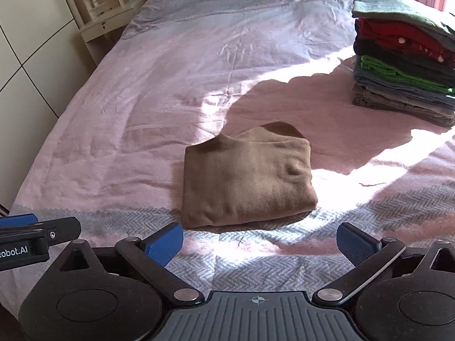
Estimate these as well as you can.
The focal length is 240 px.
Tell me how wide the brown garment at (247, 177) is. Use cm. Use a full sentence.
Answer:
Edge to edge, the brown garment at (247, 177) spans 23.8 cm.
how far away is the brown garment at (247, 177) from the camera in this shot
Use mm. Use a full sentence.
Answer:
The range from the camera to the brown garment at (247, 177) is 422 mm.
